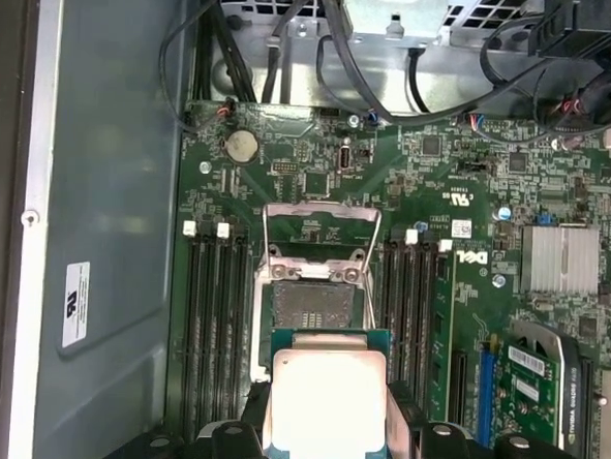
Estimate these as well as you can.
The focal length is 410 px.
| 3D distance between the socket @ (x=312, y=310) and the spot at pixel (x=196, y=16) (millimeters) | 197 |
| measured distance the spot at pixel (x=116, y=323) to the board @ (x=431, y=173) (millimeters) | 204 |
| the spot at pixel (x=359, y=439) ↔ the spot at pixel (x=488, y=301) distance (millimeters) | 156 |
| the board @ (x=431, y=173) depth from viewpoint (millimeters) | 268 |
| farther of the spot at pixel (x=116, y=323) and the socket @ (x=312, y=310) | socket @ (x=312, y=310) |
